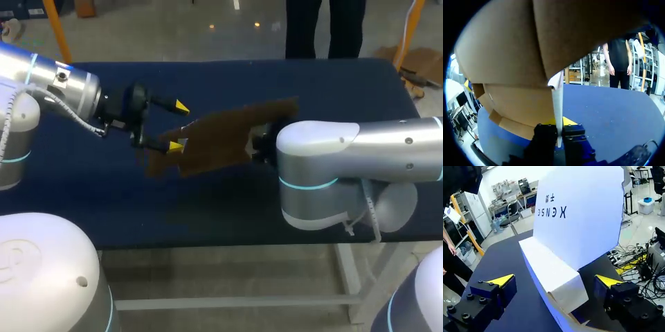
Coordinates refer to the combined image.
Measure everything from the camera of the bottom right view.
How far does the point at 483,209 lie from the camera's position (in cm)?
379.9

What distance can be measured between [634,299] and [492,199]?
5.54 m

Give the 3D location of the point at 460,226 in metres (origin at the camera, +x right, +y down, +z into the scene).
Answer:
(-3.083, -0.621, 2.745)

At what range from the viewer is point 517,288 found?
0.37 meters

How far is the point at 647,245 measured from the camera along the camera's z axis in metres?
1.08

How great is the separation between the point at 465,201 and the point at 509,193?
200.4 centimetres

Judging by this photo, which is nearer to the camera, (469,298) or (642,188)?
(469,298)

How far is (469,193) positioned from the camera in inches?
114.53

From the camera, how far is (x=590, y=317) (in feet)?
0.74

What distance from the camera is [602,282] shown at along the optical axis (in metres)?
0.09

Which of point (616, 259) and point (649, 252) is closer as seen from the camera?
point (649, 252)

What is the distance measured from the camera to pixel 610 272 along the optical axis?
1.010ft

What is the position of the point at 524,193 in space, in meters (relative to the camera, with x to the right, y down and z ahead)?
(-1.145, -2.160, 3.928)

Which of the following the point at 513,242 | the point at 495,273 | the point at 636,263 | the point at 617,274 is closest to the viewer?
the point at 617,274

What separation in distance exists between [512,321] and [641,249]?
1.50 metres

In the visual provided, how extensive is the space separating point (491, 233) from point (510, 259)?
4.10m

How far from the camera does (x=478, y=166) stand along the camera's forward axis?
26.12 inches
